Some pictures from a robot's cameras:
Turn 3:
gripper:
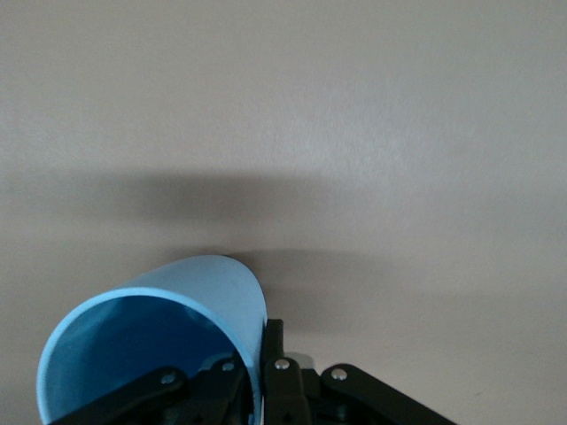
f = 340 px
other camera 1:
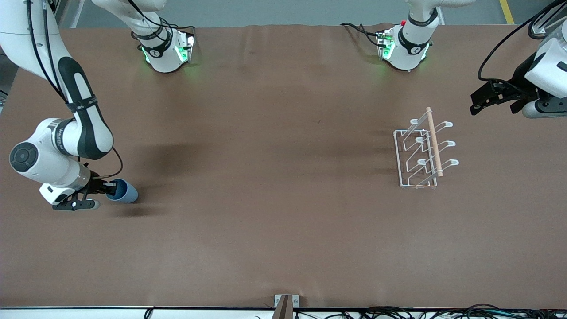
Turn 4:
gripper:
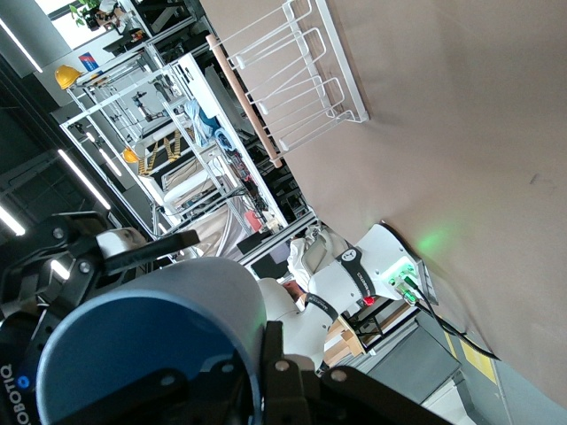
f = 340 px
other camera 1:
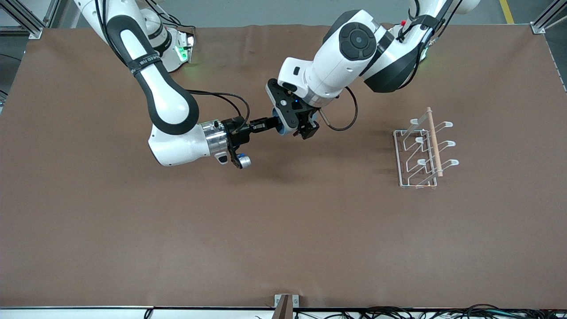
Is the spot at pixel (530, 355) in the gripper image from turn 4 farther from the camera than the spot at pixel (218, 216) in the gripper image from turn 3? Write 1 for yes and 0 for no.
1
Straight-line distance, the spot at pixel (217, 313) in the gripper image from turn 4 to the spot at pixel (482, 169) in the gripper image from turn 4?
18 in
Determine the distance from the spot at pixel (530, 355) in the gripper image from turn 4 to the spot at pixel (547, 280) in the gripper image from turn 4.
10 in
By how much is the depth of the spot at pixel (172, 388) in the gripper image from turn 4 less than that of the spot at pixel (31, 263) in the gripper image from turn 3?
5 in
